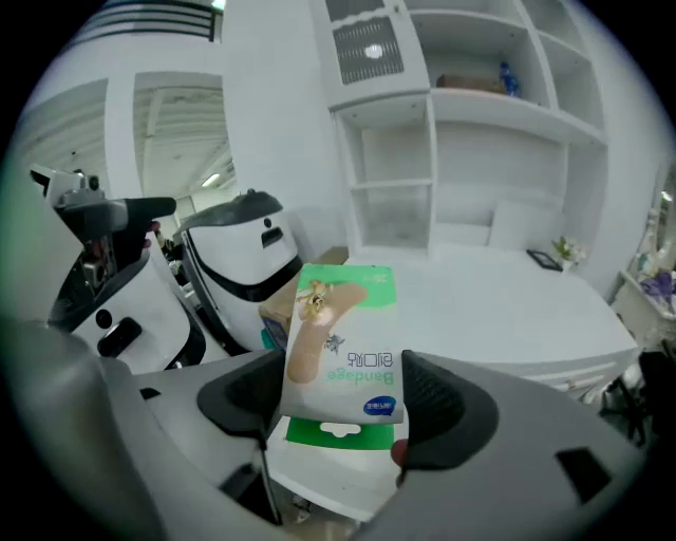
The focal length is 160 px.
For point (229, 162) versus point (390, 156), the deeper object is point (229, 162).
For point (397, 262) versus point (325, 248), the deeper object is point (325, 248).
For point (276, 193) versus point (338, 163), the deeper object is point (276, 193).
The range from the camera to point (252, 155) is 1.067 metres.
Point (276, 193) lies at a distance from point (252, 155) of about 0.422 metres.
